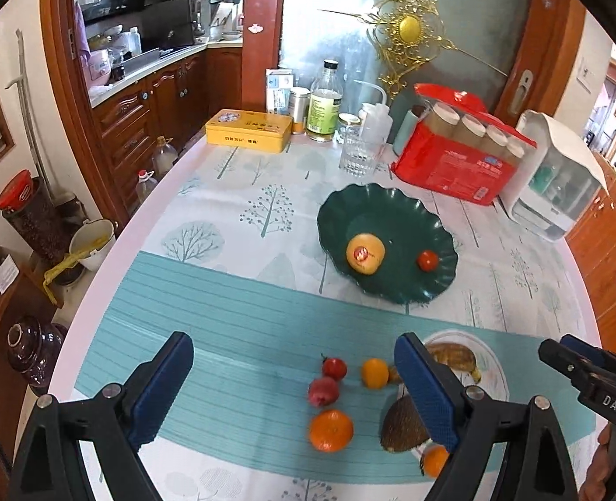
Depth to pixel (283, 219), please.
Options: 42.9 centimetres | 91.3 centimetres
42.9 centimetres
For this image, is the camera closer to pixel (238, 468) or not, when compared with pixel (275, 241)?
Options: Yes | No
Yes
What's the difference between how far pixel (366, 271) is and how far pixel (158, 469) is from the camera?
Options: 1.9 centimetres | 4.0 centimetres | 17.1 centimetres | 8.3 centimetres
17.1 centimetres
